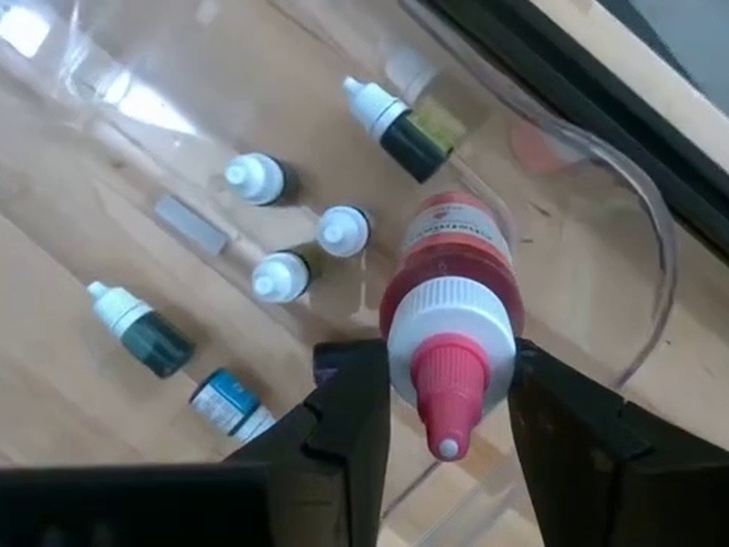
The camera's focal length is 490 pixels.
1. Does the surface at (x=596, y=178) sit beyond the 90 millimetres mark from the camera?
yes
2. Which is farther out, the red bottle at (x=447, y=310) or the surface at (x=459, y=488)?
the surface at (x=459, y=488)
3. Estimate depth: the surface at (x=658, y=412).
approximately 199 millimetres
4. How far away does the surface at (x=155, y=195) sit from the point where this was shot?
approximately 214 millimetres
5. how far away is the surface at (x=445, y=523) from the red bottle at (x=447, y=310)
approximately 158 millimetres
